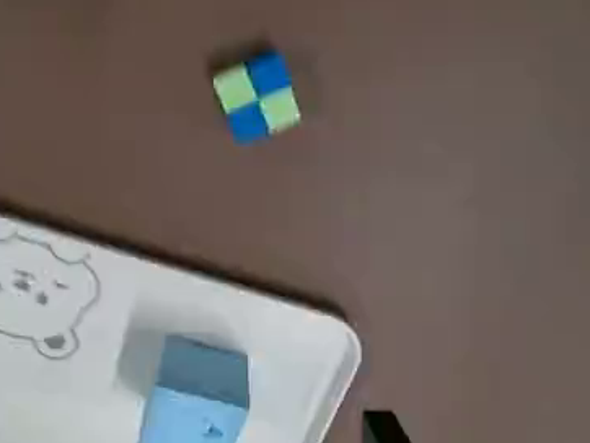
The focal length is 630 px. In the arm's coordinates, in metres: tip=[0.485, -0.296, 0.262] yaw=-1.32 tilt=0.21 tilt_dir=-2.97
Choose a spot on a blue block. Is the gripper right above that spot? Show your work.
Blue block: at (269, 74)
Where the gripper would land: (209, 150)
Offset right in the image: about 0.036 m
Offset up in the image: about 0.051 m
Image right, in the arm's axes = (cos(yaw), sin(yaw)) = (cos(-1.32), sin(-1.32)) = (0.248, -0.969)
Image up, in the arm's axes = (-sin(yaw), cos(yaw)) = (0.969, 0.248)
Move = offset right * image right + offset up * image up = 0.036 * (0.248, -0.969) + 0.051 * (0.969, 0.248) = (0.058, -0.022) m
Goal = tip + move = (0.485, -0.296) + (0.058, -0.022) = (0.543, -0.318) m
Length of the move = sqrt(0.058^2 + (-0.022)^2) = 0.062 m
Lined up (within 0.02 m)? 0.062 >= 0.02, so no
